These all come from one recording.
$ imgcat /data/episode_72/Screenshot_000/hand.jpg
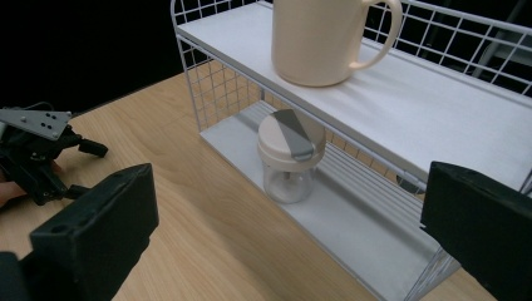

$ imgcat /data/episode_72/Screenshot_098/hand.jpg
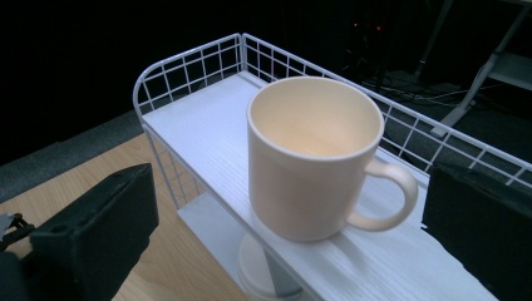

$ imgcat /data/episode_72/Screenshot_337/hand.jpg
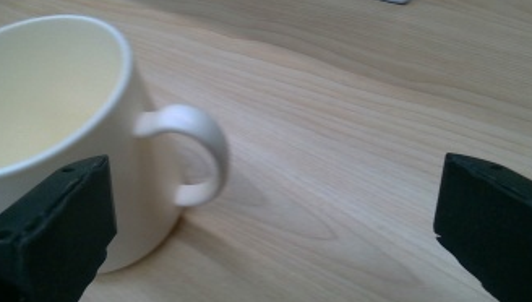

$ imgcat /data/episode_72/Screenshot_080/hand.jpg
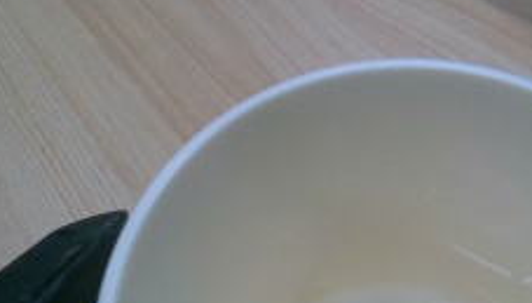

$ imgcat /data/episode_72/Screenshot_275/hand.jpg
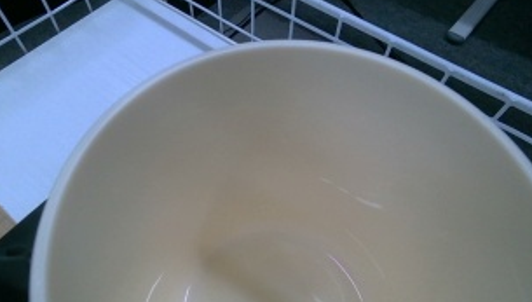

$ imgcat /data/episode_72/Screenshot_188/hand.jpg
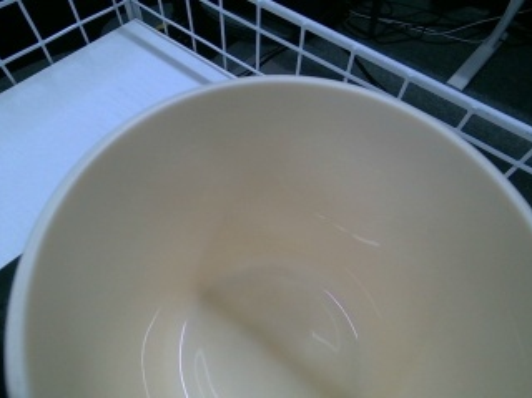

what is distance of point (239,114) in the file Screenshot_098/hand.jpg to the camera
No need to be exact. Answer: 0.30 m
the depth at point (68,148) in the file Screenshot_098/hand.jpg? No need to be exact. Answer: 1.30 m
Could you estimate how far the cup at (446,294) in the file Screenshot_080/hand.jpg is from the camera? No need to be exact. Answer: 0.10 m
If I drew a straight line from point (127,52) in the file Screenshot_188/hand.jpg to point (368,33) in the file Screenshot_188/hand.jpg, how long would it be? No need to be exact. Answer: 1.69 m
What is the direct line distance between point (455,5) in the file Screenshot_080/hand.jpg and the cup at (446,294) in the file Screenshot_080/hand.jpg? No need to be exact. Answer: 0.17 m
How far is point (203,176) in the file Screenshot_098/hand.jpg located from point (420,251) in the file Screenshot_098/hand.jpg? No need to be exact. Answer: 0.18 m
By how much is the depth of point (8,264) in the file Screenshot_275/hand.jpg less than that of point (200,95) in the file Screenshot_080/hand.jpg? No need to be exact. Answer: 0.16 m
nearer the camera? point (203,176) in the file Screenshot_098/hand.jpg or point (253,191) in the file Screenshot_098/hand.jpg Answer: point (253,191) in the file Screenshot_098/hand.jpg
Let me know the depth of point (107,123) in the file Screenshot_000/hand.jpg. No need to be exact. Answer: 0.54 m
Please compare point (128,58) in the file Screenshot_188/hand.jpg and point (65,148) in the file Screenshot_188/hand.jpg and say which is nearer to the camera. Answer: point (65,148) in the file Screenshot_188/hand.jpg
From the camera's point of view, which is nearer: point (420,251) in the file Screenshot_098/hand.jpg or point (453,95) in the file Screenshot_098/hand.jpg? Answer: point (420,251) in the file Screenshot_098/hand.jpg
